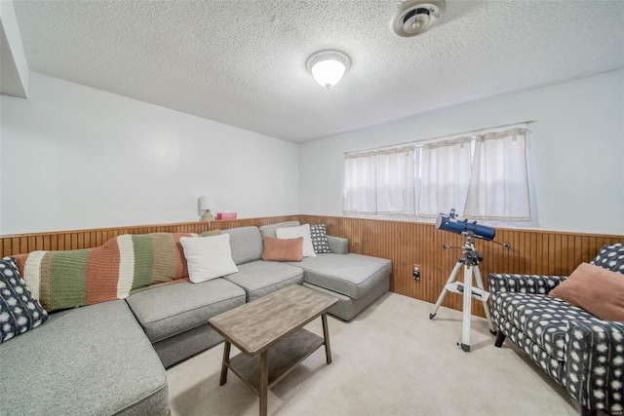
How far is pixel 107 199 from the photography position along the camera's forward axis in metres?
2.18

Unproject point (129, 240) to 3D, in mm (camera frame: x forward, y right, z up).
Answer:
(2004, -1695, -298)

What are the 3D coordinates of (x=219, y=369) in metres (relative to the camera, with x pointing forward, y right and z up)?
(1.62, -0.69, -1.21)

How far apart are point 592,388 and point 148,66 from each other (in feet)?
11.5

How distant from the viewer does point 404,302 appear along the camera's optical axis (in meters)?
2.66

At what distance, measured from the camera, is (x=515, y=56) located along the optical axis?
5.28 feet

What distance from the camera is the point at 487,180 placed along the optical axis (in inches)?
91.2

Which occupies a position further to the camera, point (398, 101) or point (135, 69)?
point (398, 101)

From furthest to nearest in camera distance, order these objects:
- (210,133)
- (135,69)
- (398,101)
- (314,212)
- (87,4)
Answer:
(314,212) > (210,133) > (398,101) > (135,69) > (87,4)

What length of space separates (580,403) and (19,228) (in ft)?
13.1

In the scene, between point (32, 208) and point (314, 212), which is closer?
point (32, 208)

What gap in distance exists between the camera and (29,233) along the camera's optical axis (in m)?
1.80

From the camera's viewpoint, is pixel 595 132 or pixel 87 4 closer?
pixel 87 4

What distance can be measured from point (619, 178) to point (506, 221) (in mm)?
787

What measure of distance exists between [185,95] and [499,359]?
145 inches

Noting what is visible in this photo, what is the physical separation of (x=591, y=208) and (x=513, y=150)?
2.50ft

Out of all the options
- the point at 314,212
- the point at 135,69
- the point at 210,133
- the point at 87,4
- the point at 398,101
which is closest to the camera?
the point at 87,4

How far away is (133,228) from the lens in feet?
7.47

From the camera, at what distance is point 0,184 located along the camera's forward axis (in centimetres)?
170

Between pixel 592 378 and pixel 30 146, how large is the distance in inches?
162

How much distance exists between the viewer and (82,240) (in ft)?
6.59

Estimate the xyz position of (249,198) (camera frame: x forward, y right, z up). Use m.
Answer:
(3.41, -0.99, 0.15)

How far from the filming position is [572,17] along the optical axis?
1.26 m
